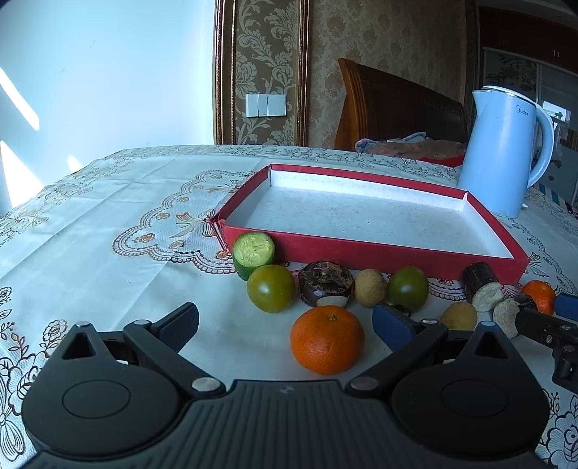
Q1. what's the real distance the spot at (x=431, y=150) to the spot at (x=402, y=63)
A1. I'd say 67.3 centimeters.

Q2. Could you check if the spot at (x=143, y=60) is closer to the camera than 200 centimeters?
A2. yes

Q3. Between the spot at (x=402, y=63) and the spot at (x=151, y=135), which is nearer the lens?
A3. The spot at (x=151, y=135), it seems.

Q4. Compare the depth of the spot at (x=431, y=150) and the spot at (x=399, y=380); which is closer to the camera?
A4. The spot at (x=399, y=380), I think.

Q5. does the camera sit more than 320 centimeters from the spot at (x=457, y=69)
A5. no

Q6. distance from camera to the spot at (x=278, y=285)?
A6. Around 17.9 centimeters.

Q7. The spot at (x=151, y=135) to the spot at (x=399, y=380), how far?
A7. Roughly 97.8 centimeters in a straight line.

